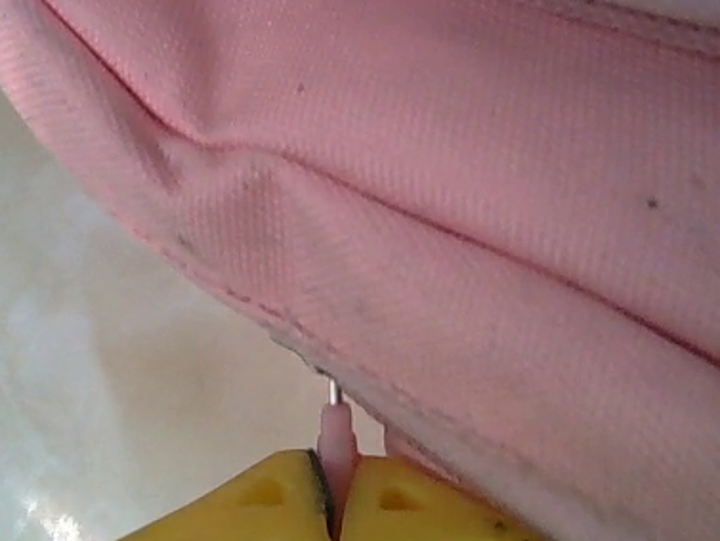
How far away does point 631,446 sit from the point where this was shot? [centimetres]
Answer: About 6.2 centimetres
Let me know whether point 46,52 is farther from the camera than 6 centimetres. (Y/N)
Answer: Y
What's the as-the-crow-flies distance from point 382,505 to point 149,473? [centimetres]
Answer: About 6.6 centimetres
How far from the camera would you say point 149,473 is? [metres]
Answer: About 0.133 metres
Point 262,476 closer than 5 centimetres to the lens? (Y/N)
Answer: N
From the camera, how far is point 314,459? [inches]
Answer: About 3.6 inches
